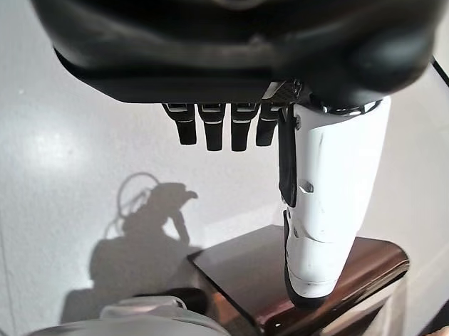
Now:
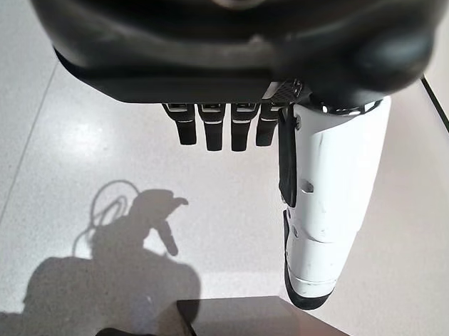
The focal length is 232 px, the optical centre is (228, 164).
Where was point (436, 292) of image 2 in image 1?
[410, 178]
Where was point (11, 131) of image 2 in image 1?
out of view
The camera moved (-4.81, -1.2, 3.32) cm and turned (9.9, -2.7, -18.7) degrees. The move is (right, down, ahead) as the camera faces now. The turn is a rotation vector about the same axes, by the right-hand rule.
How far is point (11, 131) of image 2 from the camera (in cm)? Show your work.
Match in image 1: out of view, so can't triangulate
Estimated depth ≈ 47.9 cm
